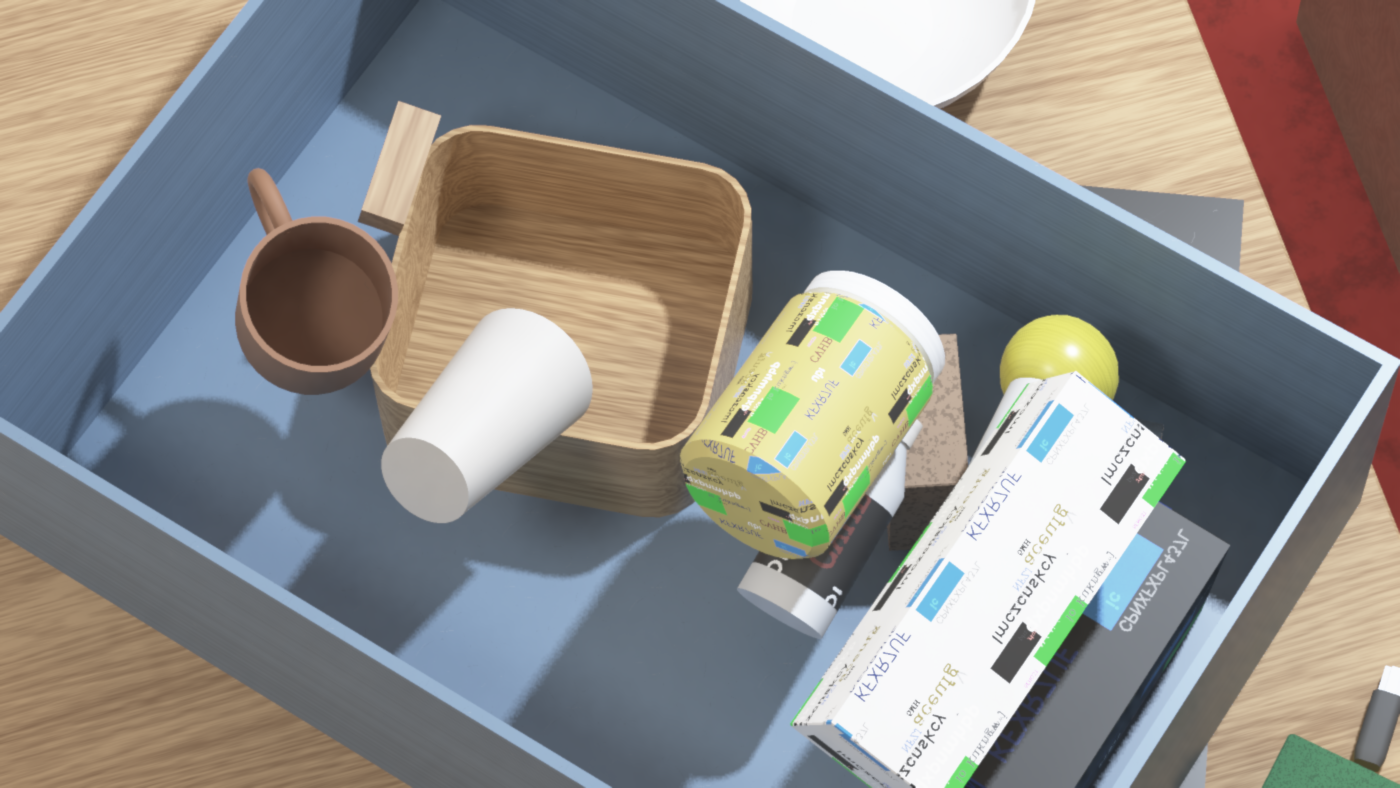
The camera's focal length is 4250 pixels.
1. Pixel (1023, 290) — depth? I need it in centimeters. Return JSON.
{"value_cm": 225}
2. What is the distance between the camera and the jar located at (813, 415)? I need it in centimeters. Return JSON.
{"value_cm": 204}
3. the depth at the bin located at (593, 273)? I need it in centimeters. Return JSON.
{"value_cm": 230}
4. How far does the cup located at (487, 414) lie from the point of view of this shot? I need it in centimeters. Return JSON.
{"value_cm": 208}
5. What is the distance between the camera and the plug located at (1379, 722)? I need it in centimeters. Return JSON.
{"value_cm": 217}
